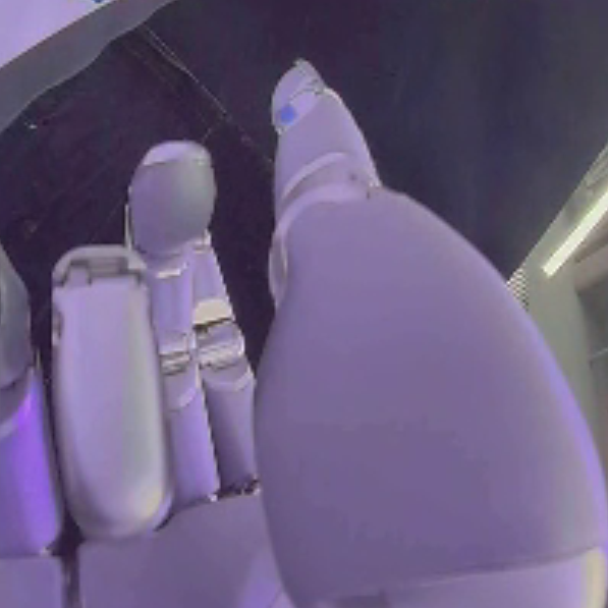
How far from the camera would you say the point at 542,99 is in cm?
Estimated at 104 centimetres.
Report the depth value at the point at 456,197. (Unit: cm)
It's 119 centimetres away.
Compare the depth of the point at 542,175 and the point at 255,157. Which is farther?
That would be the point at 542,175.
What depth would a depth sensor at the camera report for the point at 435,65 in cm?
100 centimetres, roughly.
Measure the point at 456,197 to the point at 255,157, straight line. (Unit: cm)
~64 centimetres
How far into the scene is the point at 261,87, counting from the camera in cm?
About 93 centimetres from the camera.
